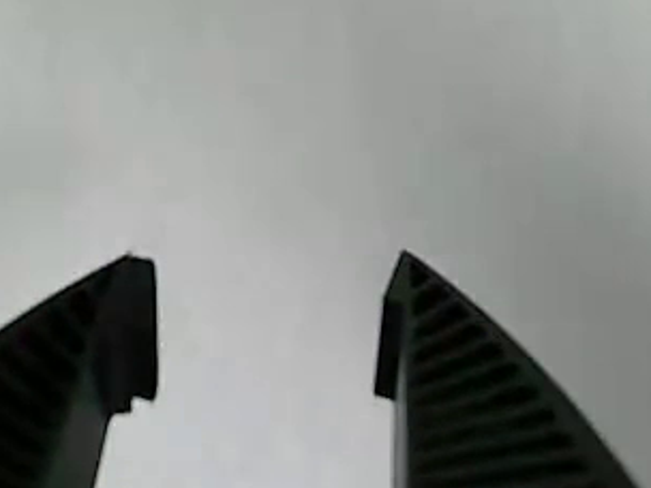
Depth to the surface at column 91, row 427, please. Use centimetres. 11.1 centimetres.
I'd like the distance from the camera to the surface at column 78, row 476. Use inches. 4.2 inches.
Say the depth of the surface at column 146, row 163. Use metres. 0.187 metres.
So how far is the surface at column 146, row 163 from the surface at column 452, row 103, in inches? 2.3 inches.
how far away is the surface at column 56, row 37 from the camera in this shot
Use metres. 0.180 metres.
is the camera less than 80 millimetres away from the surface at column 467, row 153 No.
